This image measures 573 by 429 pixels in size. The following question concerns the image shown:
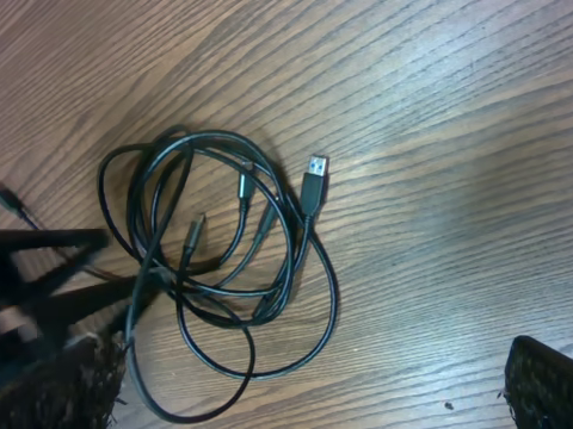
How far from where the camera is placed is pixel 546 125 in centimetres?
20.6

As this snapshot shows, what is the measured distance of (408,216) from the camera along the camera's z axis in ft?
0.83

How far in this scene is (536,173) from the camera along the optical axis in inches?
8.46

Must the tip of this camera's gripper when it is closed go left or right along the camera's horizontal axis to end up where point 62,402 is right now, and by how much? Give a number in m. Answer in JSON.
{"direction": "left", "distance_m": 0.050}

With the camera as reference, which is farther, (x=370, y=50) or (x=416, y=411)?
(x=416, y=411)

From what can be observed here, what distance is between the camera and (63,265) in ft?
0.98

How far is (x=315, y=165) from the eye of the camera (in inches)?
10.55

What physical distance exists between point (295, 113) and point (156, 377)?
11.94 inches

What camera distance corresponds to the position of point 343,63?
24.5 cm

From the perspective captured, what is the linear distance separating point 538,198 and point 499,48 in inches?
3.56

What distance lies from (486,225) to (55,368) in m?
0.23

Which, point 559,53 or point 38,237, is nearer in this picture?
point 559,53

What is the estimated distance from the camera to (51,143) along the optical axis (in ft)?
1.22

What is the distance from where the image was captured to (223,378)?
1.199 ft

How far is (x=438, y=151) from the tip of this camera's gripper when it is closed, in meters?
0.18

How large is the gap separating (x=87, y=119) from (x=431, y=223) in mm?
296

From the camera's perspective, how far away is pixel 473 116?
0.22m

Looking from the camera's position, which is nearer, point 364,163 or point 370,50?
point 370,50

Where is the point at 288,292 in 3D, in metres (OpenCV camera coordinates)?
(0.002, 0.059, 0.296)

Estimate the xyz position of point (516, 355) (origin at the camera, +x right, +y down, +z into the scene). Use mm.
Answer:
(55, 34, 88)

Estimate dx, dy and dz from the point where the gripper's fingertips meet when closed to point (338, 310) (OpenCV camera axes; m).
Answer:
(0.032, 0.039, 0.201)

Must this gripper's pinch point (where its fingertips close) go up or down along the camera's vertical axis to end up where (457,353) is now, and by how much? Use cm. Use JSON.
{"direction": "down", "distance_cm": 6.5}

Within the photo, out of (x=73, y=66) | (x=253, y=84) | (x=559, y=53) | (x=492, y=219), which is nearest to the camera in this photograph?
(x=559, y=53)

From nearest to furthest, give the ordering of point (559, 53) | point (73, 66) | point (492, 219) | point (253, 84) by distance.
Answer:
point (559, 53), point (492, 219), point (253, 84), point (73, 66)

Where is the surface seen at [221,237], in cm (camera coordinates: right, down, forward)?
(-5.2, 1.9, 32.2)

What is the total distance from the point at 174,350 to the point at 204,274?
98 millimetres

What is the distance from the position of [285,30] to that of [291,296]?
0.638ft
